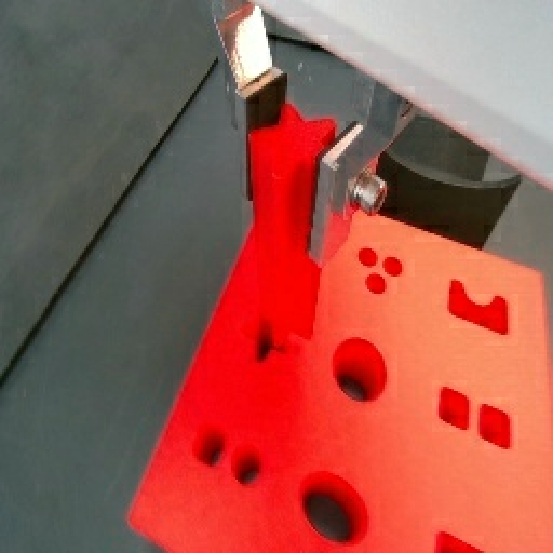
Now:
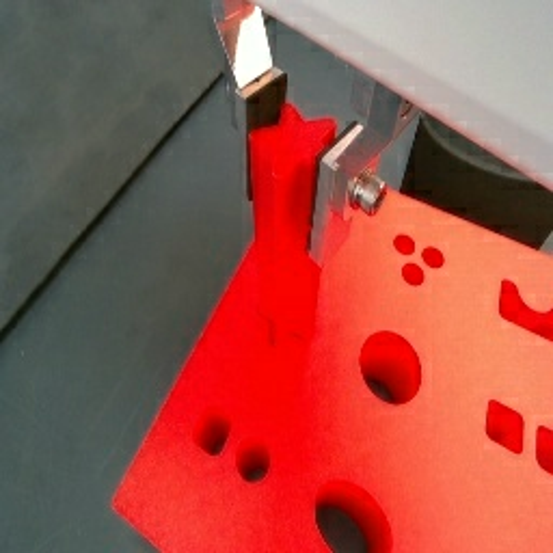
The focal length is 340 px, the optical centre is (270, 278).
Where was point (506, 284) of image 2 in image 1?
[454, 283]
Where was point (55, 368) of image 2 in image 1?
[57, 402]
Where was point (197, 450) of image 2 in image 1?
[197, 463]
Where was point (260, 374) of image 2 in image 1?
[248, 389]
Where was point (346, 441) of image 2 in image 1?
[325, 438]
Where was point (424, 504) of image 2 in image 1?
[390, 482]
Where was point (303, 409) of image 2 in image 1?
[287, 415]
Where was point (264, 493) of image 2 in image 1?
[258, 492]
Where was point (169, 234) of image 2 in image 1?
[154, 262]
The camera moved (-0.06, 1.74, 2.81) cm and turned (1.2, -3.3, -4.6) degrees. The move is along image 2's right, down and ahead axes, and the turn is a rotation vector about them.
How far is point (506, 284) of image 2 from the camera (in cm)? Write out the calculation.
Same point in image 1: (454, 283)
Lens distortion: small
With the camera's turn undone = (454, 283) rotated by (-1.2, 3.3, 4.6) degrees = (479, 306)
Disparity in x = 479 − 506 = -27 px
Pixels from centre = 479 − 270 = 209 px
Depth = (focal length × move right − pixels from centre × move ahead) ÷ disparity = (340 × (-0.06) − 209 × 2.81) ÷ (-27) = (-20.4 − 587.29) ÷ (-27) = -607.69 ÷ (-27) = 22.5 cm
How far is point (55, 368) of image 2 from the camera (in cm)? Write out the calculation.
Same point in image 1: (57, 402)
Lens distortion: small, but non-square pixels can throw off triangulation
Depth ≈ 25.4 cm
